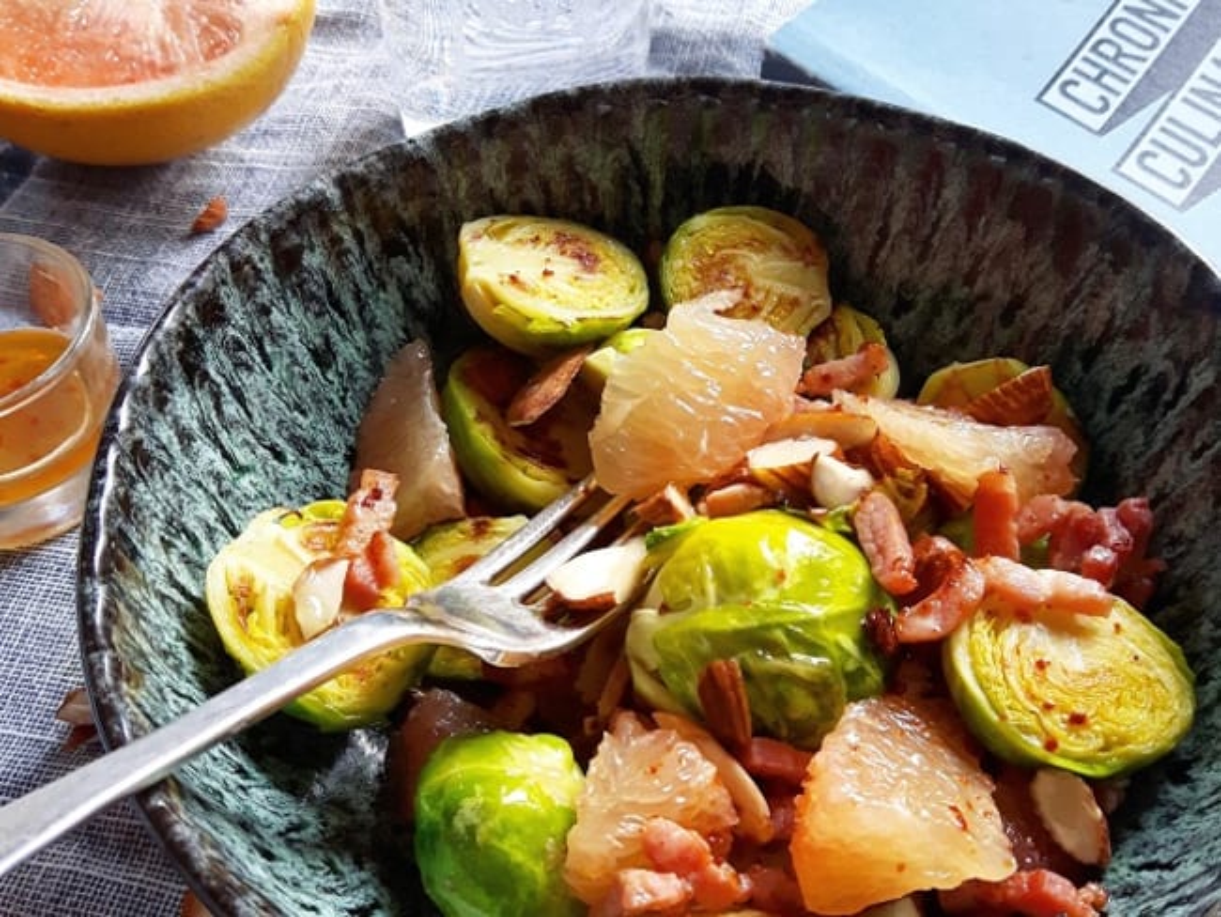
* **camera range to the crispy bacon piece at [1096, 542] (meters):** 0.283
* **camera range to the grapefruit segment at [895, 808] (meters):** 0.249
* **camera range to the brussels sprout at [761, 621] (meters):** 0.267
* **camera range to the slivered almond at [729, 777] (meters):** 0.260
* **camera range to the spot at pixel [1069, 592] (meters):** 0.274
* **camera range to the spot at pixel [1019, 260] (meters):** 0.310
